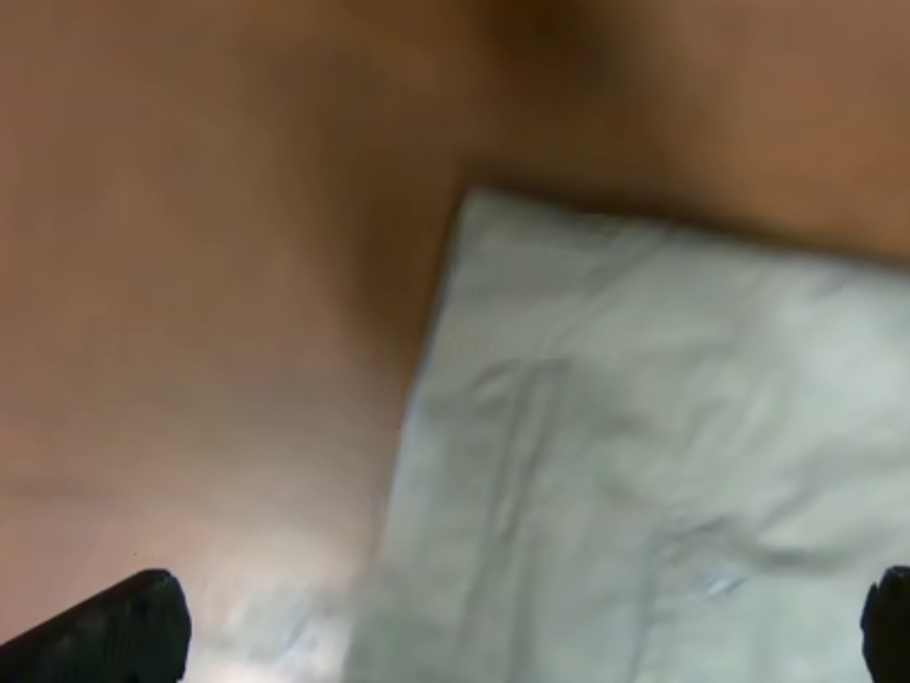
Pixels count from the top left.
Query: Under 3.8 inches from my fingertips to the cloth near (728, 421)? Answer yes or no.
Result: no
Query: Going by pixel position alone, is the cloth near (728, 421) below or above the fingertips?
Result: above
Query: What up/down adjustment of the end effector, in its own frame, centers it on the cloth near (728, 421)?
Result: 3.5 inches down
